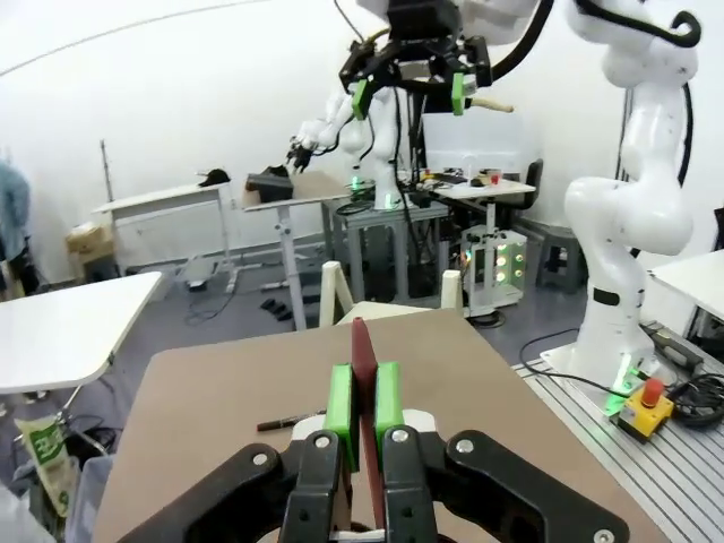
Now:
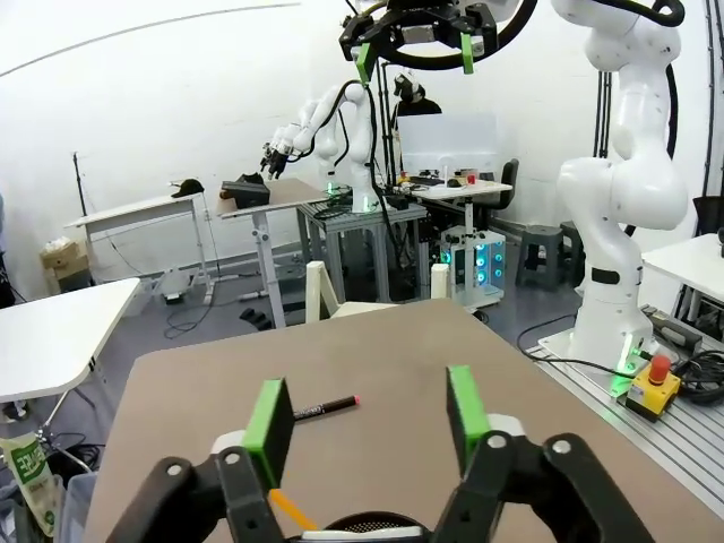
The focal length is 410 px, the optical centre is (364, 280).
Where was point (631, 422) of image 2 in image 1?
[621, 442]
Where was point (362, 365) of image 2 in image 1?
hidden
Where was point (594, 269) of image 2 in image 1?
[596, 290]
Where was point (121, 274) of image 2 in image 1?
[146, 259]
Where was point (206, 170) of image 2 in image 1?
[233, 160]
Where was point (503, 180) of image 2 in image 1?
[528, 180]
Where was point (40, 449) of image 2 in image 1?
[58, 431]
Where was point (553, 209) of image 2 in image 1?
hidden
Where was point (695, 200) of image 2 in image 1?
[716, 211]
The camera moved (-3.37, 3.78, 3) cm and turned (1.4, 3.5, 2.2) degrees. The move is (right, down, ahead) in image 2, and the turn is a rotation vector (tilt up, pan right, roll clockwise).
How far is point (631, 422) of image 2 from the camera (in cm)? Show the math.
Match in image 1: (621, 442)
Lens distortion: too large to triangulate
Estimated depth ≈ 56.7 cm
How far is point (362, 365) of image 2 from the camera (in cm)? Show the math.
Match in image 1: hidden, so can't triangulate
Estimated depth ≈ 59.4 cm
